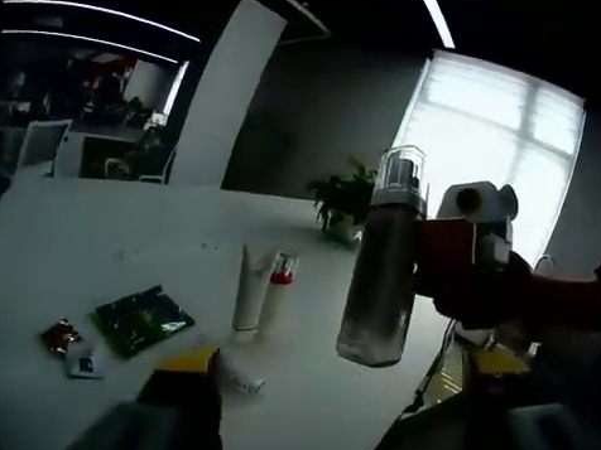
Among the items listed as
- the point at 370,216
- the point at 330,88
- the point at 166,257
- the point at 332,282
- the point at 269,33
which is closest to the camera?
the point at 370,216

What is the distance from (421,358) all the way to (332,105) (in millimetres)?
3036

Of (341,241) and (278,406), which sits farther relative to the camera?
(341,241)

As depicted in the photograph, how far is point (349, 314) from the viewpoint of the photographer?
119 mm

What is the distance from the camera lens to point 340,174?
290.5 centimetres

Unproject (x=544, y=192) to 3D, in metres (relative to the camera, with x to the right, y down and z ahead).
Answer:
(2.087, -0.317, 1.573)

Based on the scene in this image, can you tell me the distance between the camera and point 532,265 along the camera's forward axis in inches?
64.94

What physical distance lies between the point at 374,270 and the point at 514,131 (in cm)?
264.4

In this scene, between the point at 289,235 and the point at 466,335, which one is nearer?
the point at 289,235

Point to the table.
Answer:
[51,259]

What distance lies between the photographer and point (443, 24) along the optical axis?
1515 millimetres

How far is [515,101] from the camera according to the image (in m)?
1.698

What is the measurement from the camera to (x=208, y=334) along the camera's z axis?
0.401 metres

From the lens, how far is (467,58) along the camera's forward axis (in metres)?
1.965

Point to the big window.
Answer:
(499, 146)

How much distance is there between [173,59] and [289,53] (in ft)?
9.908

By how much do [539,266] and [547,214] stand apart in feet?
1.543

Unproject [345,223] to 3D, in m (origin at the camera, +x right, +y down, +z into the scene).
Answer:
(0.186, -0.006, 1.098)

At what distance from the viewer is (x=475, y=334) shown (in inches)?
77.00
